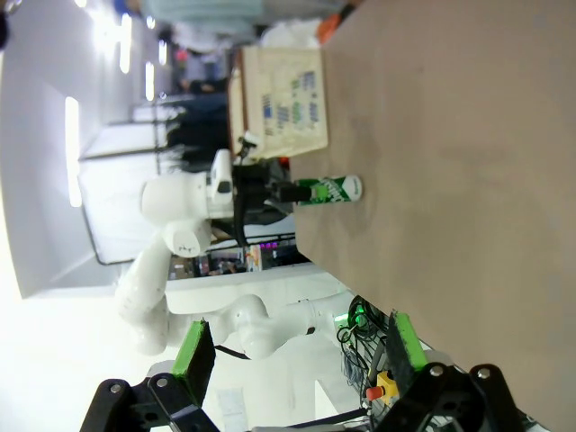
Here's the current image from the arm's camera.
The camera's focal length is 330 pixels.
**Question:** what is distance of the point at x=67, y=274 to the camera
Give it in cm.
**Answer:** 217.4 cm

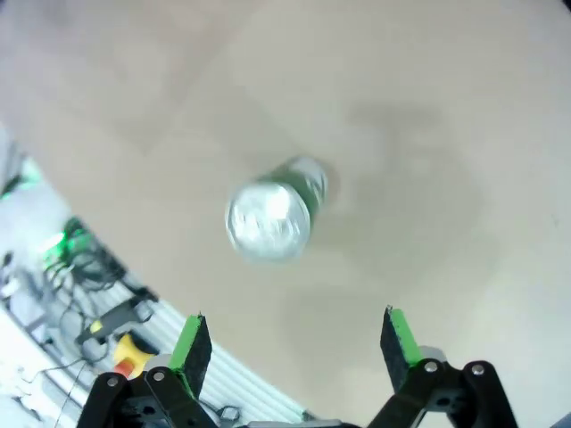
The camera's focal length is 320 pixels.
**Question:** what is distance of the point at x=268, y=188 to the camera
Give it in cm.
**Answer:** 19.6 cm

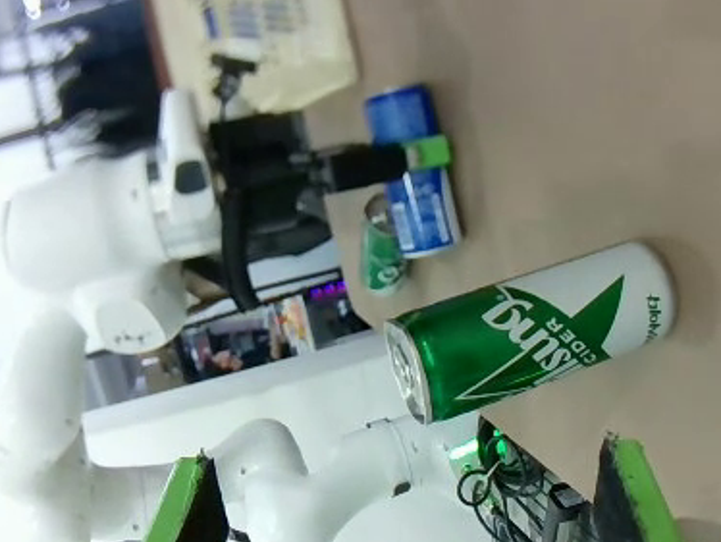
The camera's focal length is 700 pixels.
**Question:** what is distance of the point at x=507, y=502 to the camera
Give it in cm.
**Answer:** 89.3 cm

